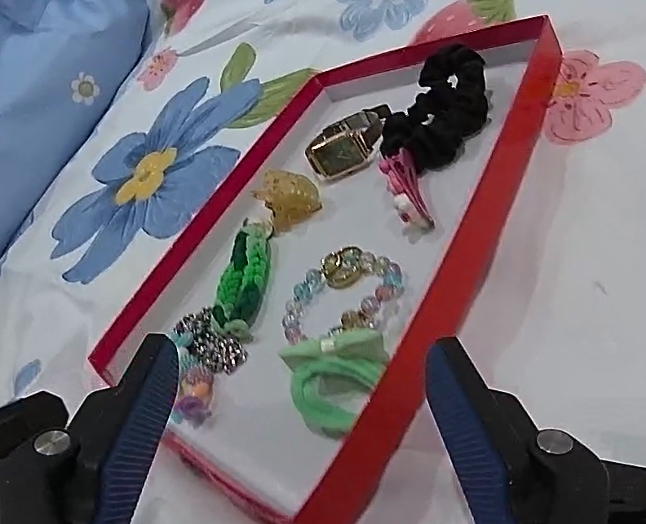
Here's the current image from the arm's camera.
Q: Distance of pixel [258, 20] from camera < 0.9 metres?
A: Yes.
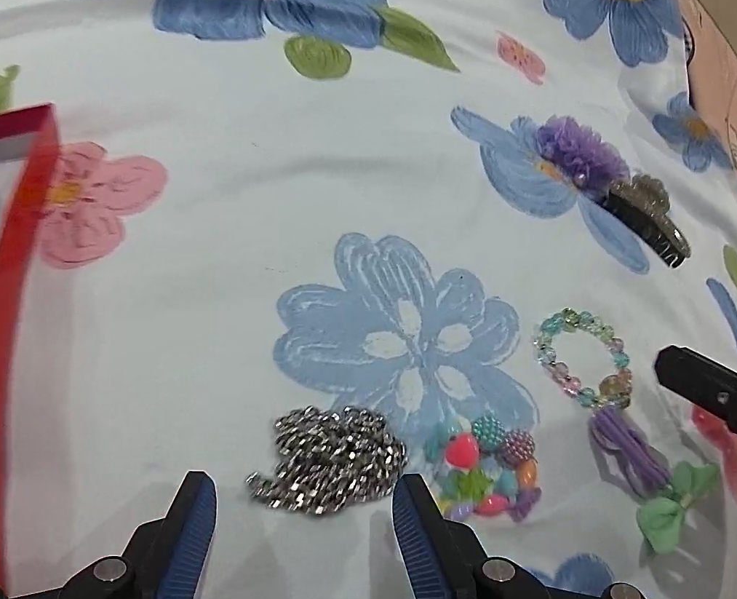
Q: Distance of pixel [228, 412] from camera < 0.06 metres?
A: No.
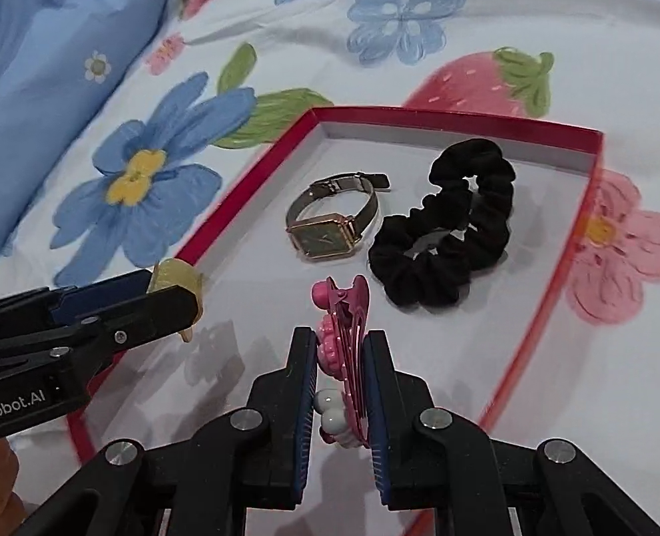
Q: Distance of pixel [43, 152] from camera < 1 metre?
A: Yes.
